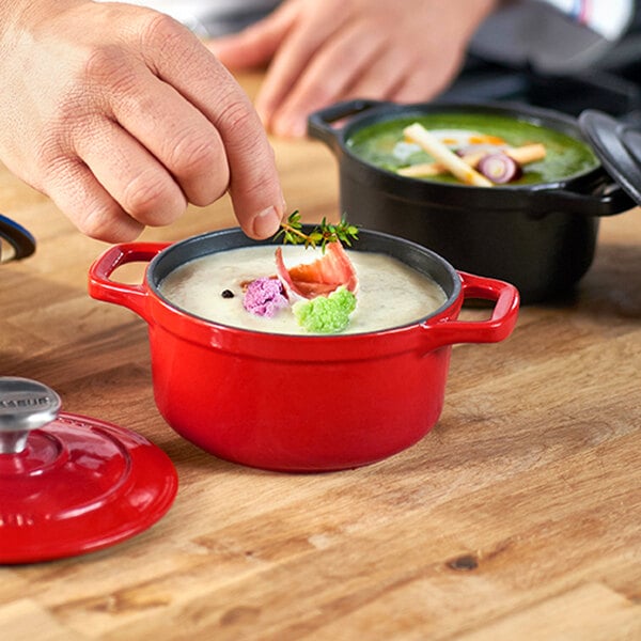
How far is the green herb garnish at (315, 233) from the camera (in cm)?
76.3
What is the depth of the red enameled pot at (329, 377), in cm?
72.4
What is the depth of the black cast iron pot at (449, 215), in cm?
84.9
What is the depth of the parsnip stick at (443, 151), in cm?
86.9
